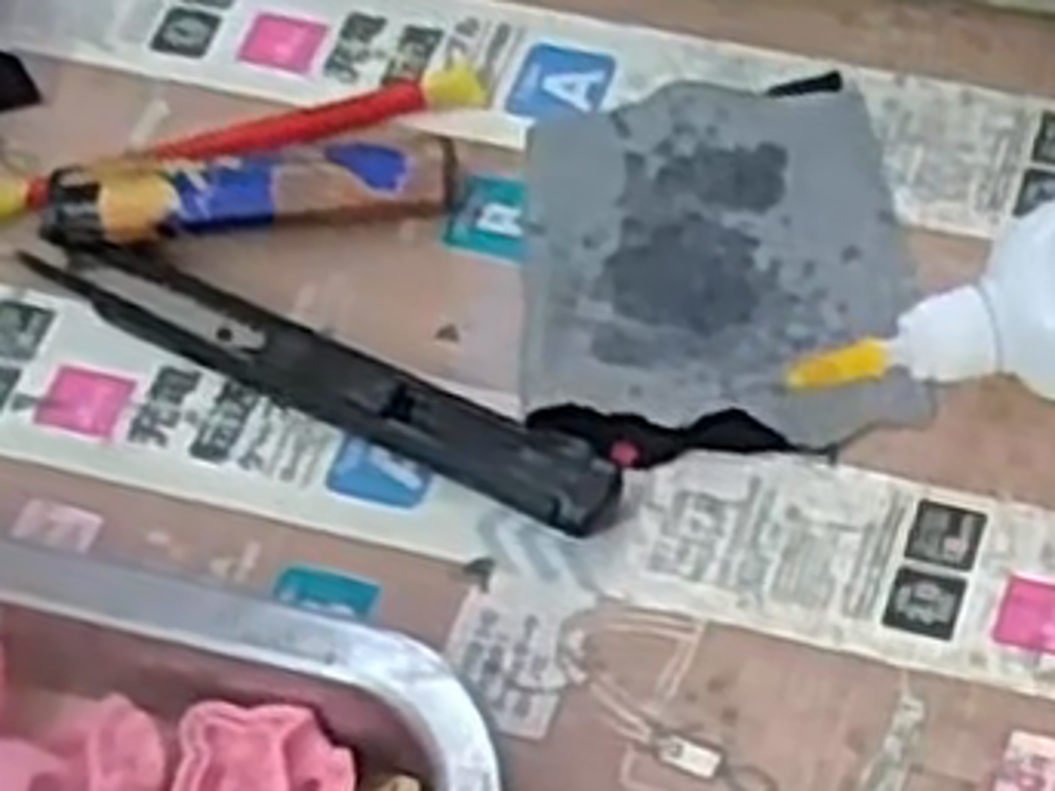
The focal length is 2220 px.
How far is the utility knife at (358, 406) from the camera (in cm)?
42.7
